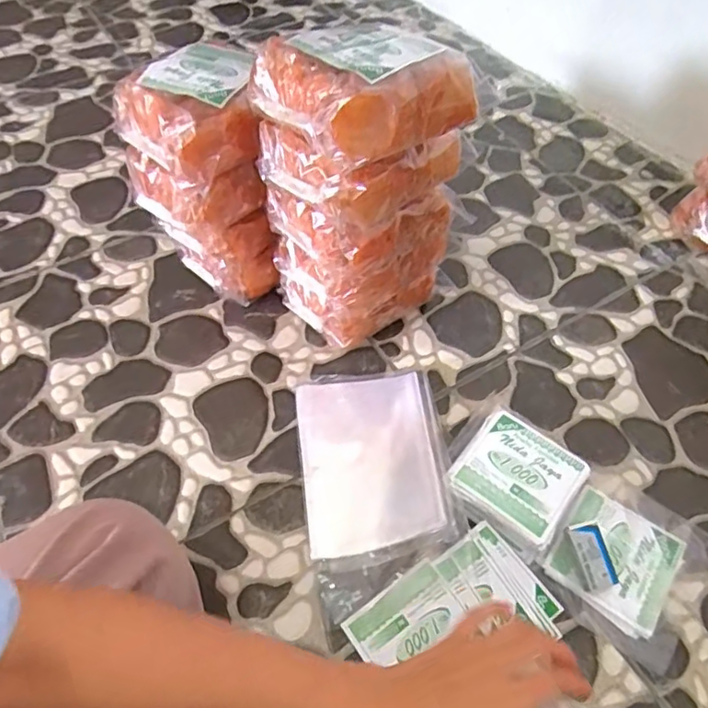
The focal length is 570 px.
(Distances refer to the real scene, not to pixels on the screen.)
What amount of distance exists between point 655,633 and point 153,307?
586 mm

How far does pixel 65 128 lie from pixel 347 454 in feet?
2.120

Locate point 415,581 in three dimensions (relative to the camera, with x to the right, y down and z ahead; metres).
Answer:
(0.052, 0.195, 0.491)

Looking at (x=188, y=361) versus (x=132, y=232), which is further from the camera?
(x=132, y=232)

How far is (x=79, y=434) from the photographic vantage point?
56.4 cm

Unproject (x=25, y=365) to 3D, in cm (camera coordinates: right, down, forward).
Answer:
(-35.2, 1.2, 61.4)

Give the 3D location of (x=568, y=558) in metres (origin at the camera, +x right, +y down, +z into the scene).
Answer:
(0.185, 0.176, 0.494)

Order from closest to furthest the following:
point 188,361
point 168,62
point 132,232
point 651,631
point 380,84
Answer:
point 380,84 → point 651,631 → point 168,62 → point 188,361 → point 132,232

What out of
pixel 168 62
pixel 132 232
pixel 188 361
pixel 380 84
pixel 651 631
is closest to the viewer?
pixel 380 84

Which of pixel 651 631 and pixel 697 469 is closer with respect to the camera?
pixel 651 631

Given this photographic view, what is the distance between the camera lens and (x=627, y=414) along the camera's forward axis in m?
0.589

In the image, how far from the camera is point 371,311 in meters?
0.589

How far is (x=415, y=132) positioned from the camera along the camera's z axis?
43.1 cm

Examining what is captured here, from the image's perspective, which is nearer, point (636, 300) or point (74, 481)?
point (74, 481)

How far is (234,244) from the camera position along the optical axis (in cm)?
58.8

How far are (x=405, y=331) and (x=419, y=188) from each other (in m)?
0.196

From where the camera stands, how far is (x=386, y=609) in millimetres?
480

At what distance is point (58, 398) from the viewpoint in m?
0.588

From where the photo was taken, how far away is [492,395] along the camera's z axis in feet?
1.949

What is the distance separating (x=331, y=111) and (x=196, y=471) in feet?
1.134

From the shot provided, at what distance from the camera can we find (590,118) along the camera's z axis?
0.865 m

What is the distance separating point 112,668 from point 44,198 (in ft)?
2.166

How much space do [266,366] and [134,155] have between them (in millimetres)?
243
